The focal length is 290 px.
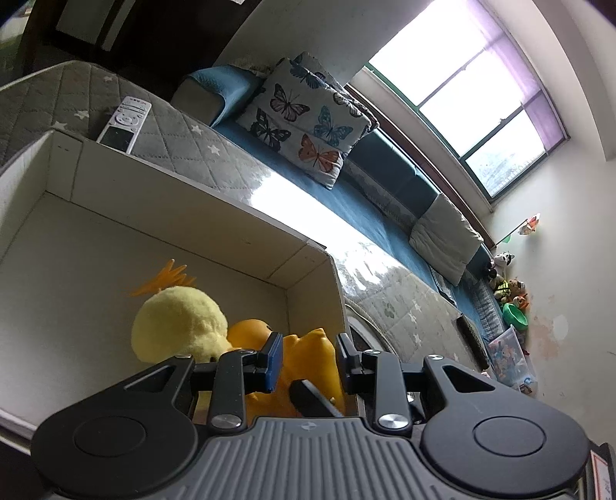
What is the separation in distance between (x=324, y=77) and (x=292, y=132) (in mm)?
417

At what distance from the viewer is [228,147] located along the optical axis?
0.42 m

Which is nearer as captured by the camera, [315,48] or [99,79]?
[99,79]

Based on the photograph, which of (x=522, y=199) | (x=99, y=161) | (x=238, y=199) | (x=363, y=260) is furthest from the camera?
(x=522, y=199)

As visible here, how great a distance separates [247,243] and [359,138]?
4.761 ft

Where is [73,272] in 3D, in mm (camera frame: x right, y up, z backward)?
(-176, -1, -160)

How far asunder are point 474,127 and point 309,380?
2.99m

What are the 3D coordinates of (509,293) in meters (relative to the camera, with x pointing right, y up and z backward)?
(1.732, -0.197, -2.049)

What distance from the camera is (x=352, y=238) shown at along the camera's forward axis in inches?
20.34

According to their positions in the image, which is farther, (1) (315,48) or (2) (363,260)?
(1) (315,48)

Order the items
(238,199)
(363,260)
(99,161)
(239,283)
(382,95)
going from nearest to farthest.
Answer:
(99,161) < (239,283) < (238,199) < (363,260) < (382,95)

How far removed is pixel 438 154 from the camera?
2.31 m

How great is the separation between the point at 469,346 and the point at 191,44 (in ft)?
7.62

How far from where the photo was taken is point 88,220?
0.19 m

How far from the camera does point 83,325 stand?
0.15 m

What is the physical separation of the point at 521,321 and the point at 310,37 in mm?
2531

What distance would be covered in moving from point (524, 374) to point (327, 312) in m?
2.06

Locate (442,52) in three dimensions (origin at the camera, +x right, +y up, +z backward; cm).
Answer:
(117.6, 194.0, -178.1)

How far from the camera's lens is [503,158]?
2338mm

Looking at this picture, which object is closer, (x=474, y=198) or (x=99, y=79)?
(x=99, y=79)

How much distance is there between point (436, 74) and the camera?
194.3 cm

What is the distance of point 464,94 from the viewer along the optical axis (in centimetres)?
201.7

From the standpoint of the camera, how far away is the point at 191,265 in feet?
0.80
